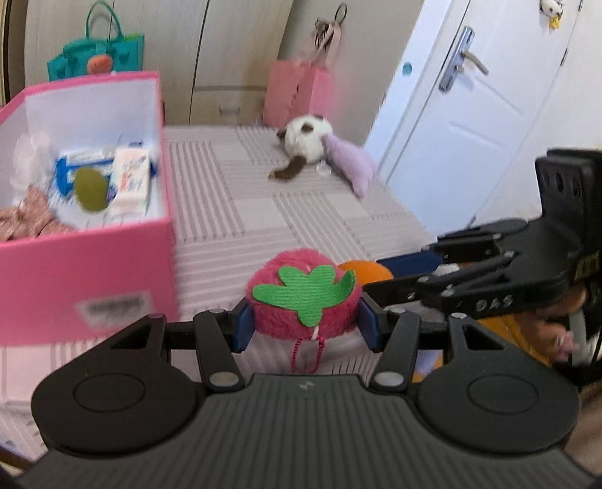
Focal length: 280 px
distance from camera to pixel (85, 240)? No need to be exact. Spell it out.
Ninety-eight millimetres
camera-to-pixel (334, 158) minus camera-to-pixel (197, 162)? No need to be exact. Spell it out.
Fifty-six millimetres
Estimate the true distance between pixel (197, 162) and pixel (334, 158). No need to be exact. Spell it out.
One hundred ninety-five millimetres
